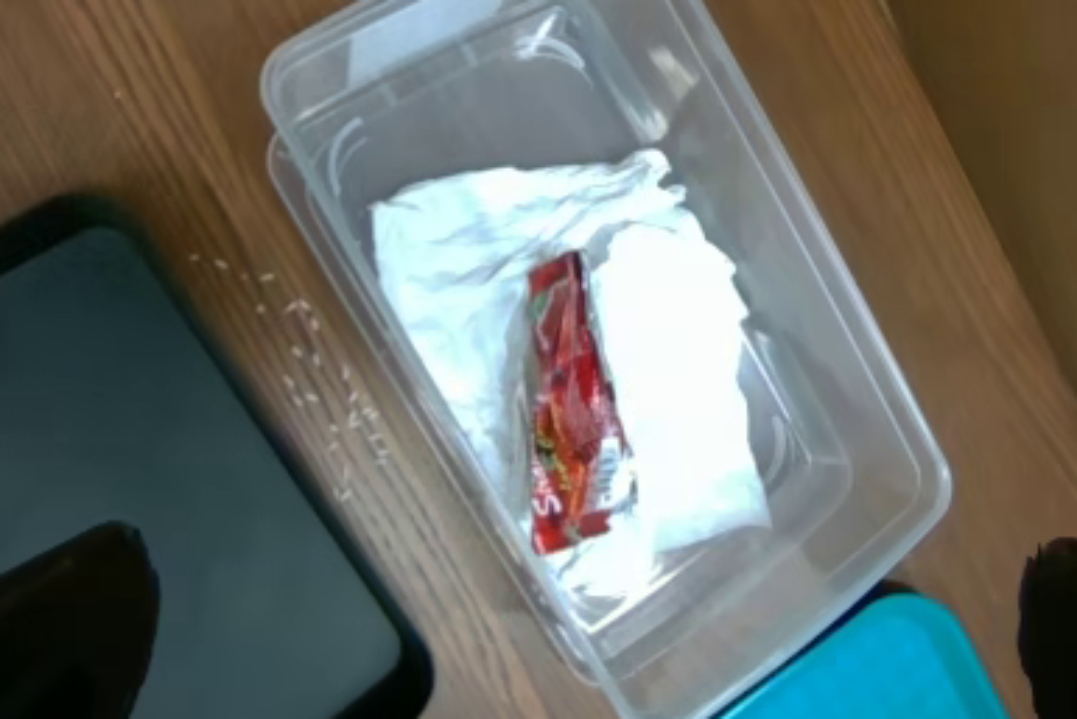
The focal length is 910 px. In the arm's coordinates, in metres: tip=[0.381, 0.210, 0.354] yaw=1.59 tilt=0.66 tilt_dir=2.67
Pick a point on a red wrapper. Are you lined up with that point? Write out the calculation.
Red wrapper: pixel (580, 460)
Going straight down, the gripper lands at: (328, 405)
Gap right in the picture ≈ 0.107 m
Gap up in the picture ≈ -0.021 m
Picture right, in the arm's axes = (cos(yaw), sin(yaw)) = (cos(1.59), sin(1.59)) = (-0.019, 1.000)
Picture up, in the arm's axes = (-sin(yaw), cos(yaw)) = (-1.000, -0.019)
Move = gap right × picture right + gap up × picture up = 0.107 × (-0.019, 1.000) + (-0.021) × (-1.000, -0.019) = (0.019, 0.107) m
Goal = tip + move = (0.381, 0.210) + (0.019, 0.107) = (0.400, 0.317) m
Distance to move = √(0.019² + 0.107²) = 0.109 m
Lined up (within 0.02 m)? 0.109 ≥ 0.02, so no
